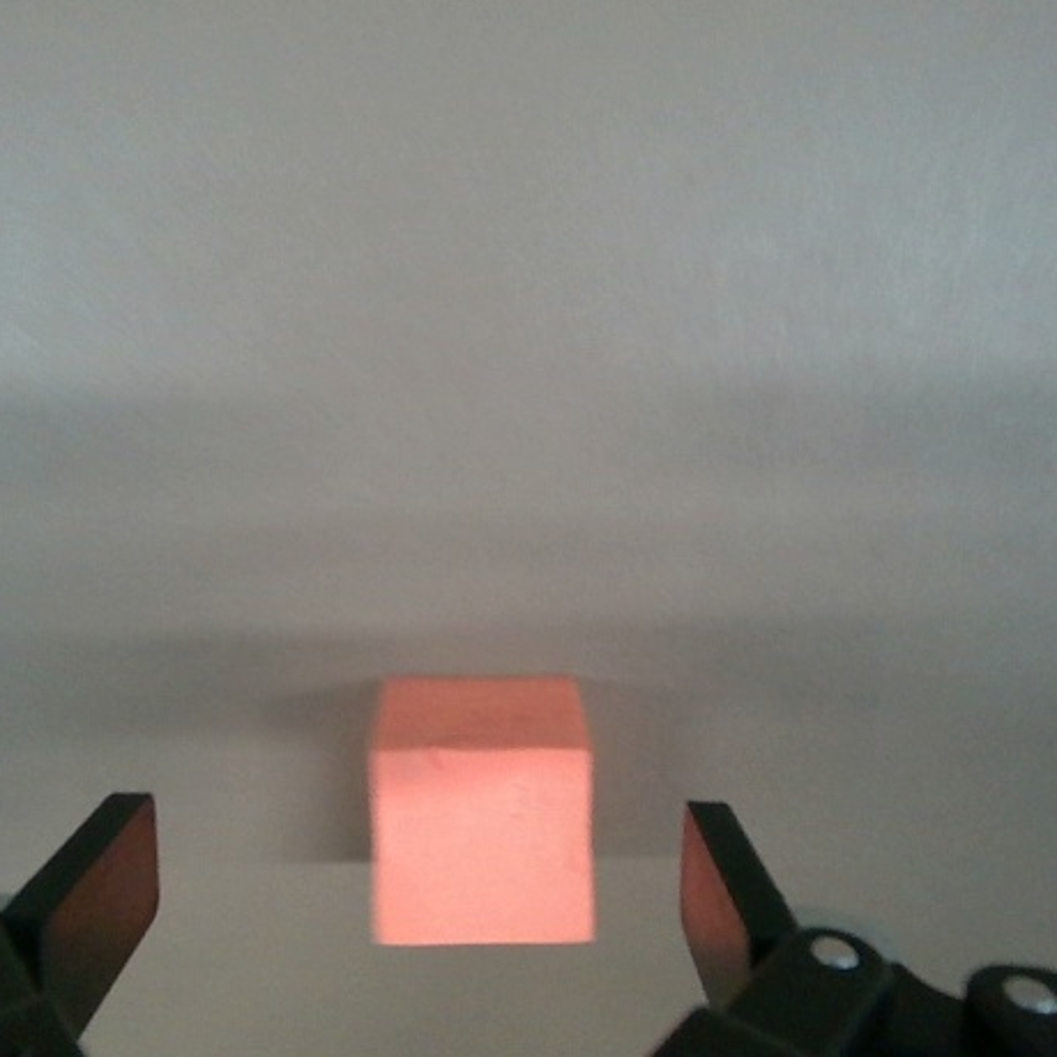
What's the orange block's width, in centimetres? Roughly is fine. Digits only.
6
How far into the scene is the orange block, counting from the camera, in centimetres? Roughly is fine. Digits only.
24
